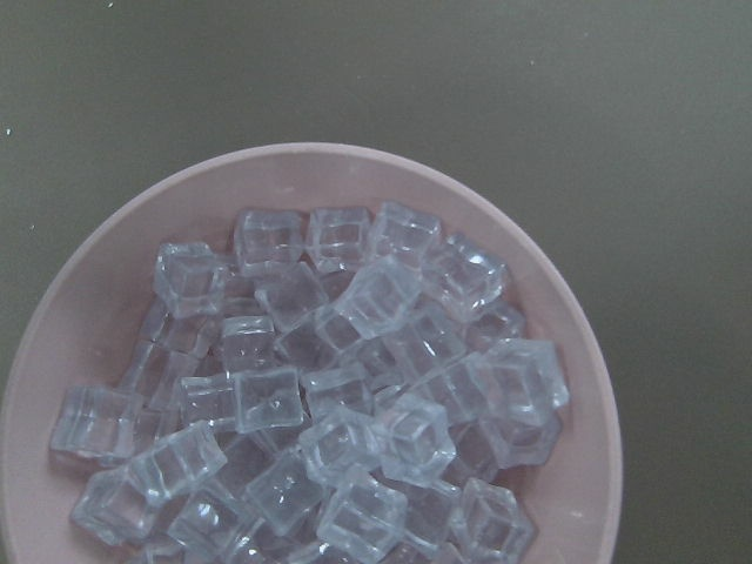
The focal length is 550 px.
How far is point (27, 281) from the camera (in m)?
0.29
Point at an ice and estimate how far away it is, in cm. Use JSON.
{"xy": [337, 229], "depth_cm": 21.1}
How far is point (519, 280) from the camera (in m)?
0.20
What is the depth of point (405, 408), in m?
0.19
